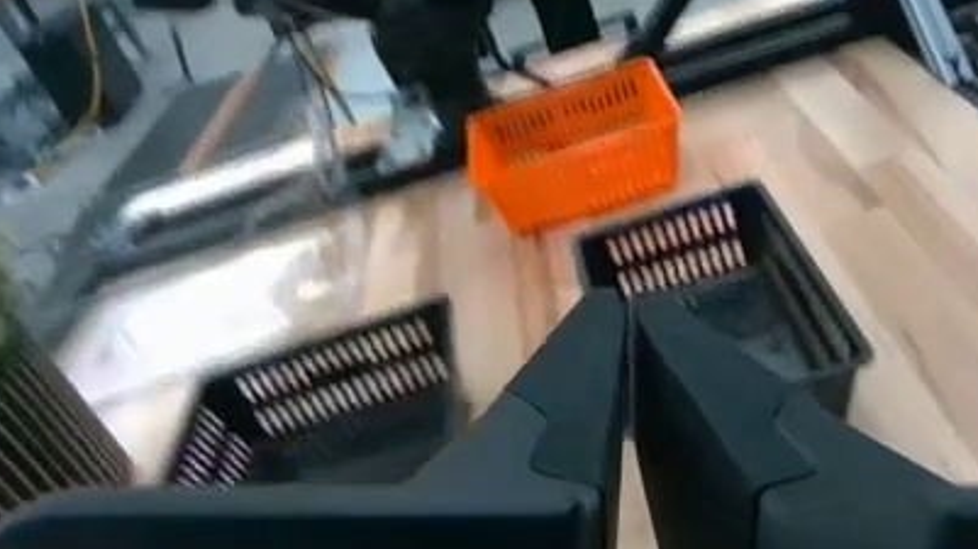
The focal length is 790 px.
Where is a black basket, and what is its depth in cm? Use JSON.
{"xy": [337, 411], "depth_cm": 46.9}
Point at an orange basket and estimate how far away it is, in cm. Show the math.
Pixel: (603, 174)
Opposite edges: (471, 185), (679, 116)
Span in the image = √((679 − 471)² + (185 − 116)²) = 219 px
Actual span ≈ 15.0 cm
Distance = focal length × actual span / span in the image = 790 × 15.0 / 219 = 54.1 cm
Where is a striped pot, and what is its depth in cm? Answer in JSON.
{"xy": [23, 445], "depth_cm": 40.1}
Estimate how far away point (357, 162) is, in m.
0.743
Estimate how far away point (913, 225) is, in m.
0.460
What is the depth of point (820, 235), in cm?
47.7
